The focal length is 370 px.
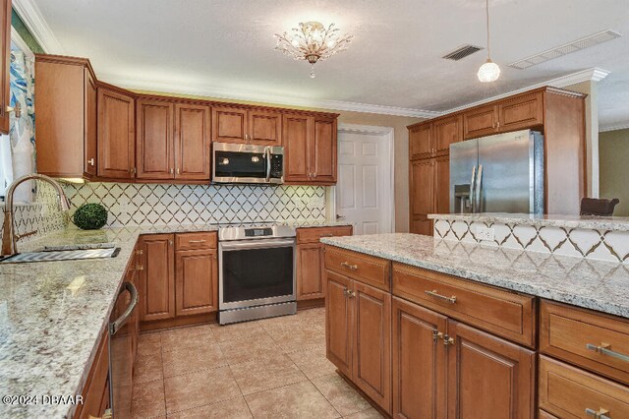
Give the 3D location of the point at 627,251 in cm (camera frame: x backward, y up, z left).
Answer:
(-143, -16, -122)

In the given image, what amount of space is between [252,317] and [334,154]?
2.12 metres

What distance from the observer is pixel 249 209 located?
4.38 meters

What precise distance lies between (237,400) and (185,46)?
2.80m

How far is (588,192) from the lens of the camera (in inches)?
153

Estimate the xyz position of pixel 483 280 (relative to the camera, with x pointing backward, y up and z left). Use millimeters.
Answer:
(-1302, -253, -599)

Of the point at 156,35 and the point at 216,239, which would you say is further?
the point at 216,239

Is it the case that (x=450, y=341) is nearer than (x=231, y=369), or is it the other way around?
(x=450, y=341)

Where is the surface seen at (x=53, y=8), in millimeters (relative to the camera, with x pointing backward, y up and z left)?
(-2521, 1385, 1798)

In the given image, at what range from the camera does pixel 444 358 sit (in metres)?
1.49

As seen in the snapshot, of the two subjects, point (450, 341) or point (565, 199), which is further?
point (565, 199)

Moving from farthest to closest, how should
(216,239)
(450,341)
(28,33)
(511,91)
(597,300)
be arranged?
(511,91)
(216,239)
(28,33)
(450,341)
(597,300)

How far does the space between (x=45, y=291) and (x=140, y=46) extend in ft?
8.82

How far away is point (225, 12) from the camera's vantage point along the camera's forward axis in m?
2.59

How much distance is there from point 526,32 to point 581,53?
861mm

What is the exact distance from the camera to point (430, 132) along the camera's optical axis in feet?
16.2

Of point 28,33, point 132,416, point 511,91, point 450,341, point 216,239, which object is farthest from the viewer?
point 511,91

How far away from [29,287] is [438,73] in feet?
12.8

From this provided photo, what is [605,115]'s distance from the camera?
6113 millimetres

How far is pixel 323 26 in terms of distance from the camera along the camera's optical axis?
2795 millimetres

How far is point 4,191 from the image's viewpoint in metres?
2.24

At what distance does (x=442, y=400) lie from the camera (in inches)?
58.8

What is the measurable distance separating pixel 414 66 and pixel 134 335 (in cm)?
336
